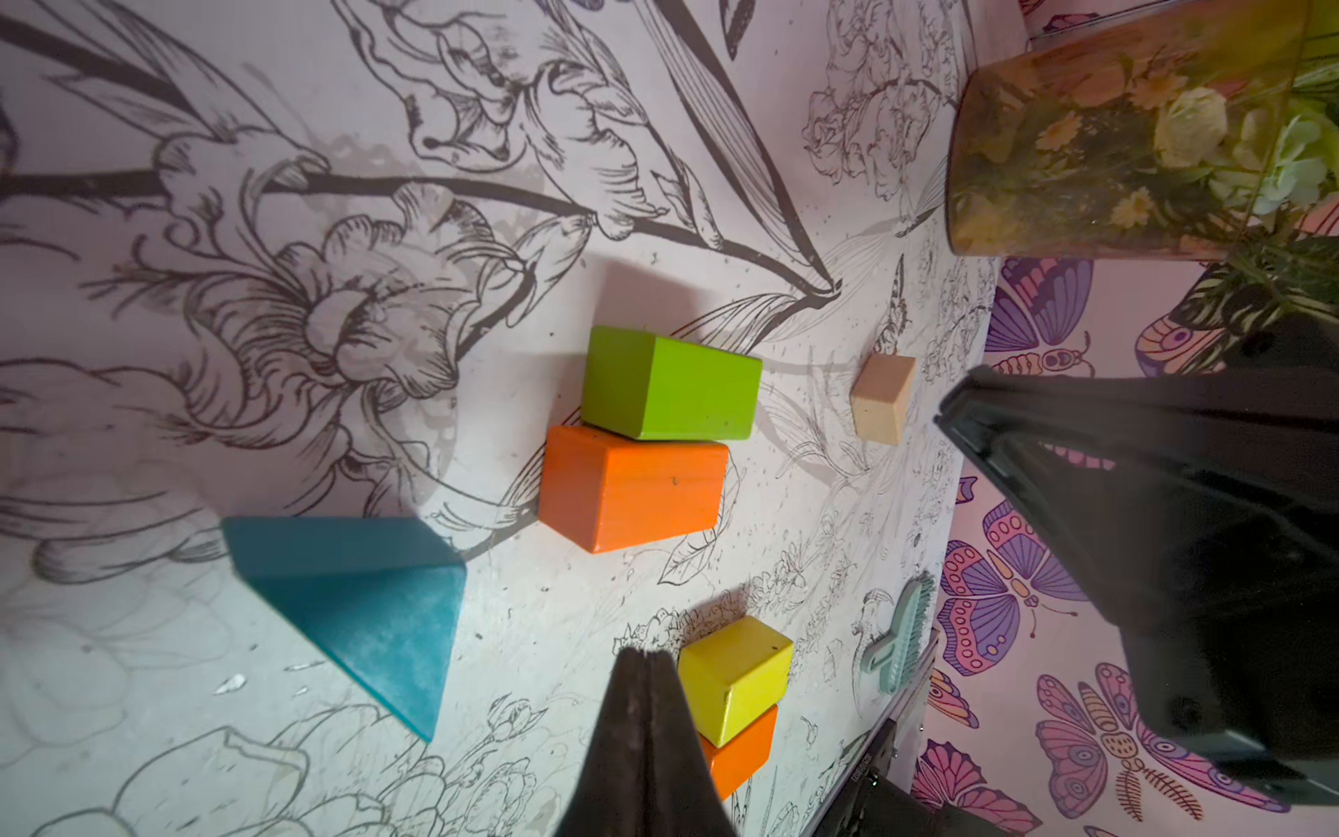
From which side of the photo should a sideways-moving cover start so that the orange block at (625,492) stays visible longer than the teal triangle, left or right?
Left.

Looking at this photo, which side of the teal triangle holds the yellow block at (736,664), left or right?
Right.

If a depth map placed the teal triangle at the distance where the green block at (667,388) really is, would the mapped distance for the teal triangle be too low or too high?
Too high.

